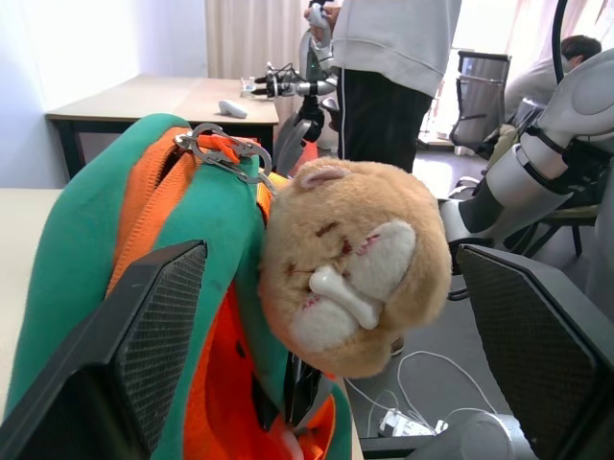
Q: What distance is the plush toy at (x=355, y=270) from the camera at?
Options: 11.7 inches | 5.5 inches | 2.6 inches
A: 5.5 inches
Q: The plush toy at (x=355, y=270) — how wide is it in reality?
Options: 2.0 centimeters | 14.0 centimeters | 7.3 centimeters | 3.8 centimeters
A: 7.3 centimeters
